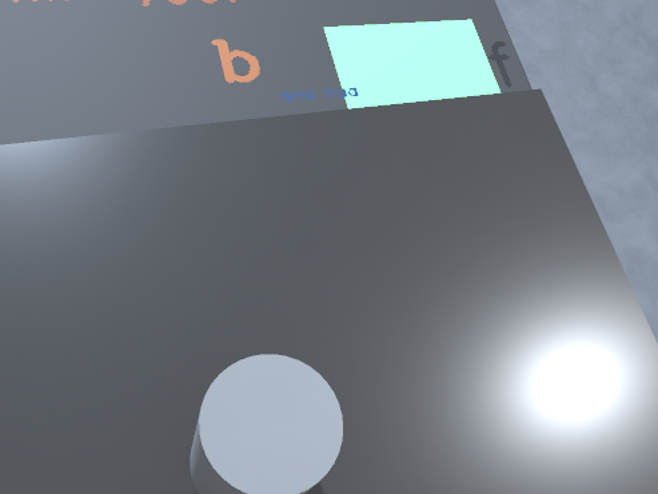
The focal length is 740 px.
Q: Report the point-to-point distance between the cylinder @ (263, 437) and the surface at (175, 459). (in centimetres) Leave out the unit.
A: 6.8
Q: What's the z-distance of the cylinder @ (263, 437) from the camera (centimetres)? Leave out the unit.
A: 22.8
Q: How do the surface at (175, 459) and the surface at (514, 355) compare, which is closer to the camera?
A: surface at (175, 459)
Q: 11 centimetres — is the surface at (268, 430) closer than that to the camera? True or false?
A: False.
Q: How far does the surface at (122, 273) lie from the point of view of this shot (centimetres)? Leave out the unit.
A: 30.9
